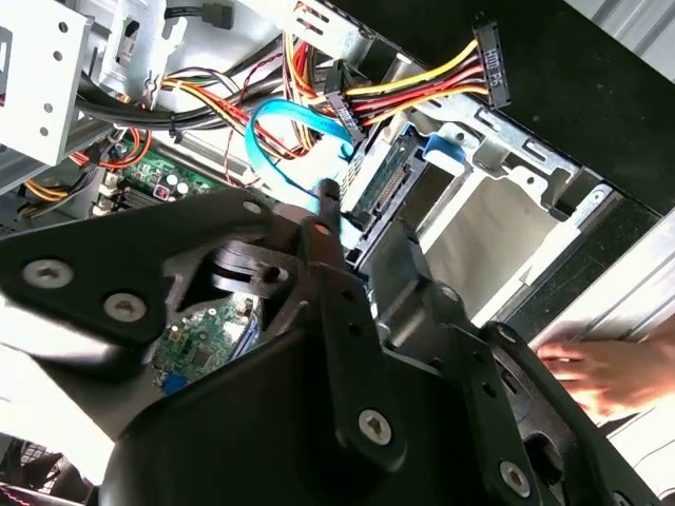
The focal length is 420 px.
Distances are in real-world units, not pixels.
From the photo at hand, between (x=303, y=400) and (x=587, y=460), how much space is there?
2.48 inches

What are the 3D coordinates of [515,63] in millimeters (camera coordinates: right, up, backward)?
(58, 60, -133)

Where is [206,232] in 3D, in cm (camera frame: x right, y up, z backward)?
(-2.9, 0.4, -9.3)

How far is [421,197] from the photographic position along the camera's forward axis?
0.180m

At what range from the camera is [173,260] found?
0.273ft

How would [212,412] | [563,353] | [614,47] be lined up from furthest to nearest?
[563,353]
[614,47]
[212,412]

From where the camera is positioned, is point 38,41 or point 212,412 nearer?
point 212,412

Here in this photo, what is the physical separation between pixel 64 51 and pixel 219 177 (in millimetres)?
187

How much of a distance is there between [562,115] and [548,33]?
0.027 m

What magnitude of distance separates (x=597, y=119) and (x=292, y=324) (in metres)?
0.126

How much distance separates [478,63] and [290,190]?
81 millimetres

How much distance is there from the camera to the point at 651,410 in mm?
492

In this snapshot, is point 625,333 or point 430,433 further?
point 625,333

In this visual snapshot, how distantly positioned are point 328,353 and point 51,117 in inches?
5.90

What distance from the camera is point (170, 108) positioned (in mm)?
309

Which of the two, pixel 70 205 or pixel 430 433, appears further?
pixel 70 205

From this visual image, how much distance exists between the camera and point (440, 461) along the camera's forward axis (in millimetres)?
73

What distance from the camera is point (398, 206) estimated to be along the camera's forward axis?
0.600 ft

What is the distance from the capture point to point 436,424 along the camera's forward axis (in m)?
0.080

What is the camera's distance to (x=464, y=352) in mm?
95

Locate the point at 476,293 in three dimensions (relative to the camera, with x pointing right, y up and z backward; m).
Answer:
(0.076, -0.023, -0.226)

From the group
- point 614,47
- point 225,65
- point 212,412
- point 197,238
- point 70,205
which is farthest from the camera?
point 70,205

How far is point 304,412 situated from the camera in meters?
0.071
